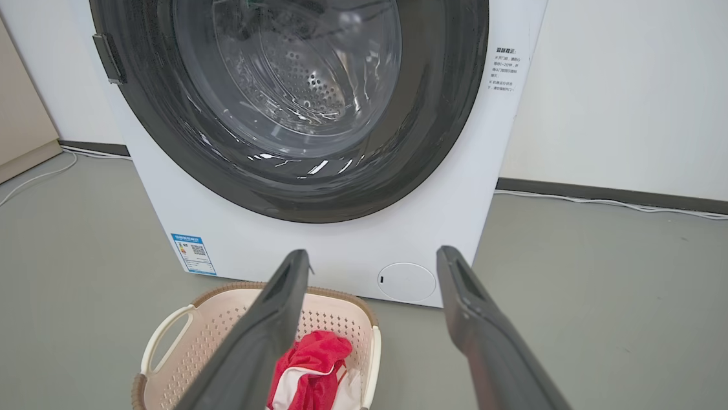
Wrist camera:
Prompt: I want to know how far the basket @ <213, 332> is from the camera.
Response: Around 20.5 inches.

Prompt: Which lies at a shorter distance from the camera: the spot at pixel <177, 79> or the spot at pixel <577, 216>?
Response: The spot at pixel <177, 79> is closest.

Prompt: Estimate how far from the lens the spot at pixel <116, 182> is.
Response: I'd estimate 42.1 inches.

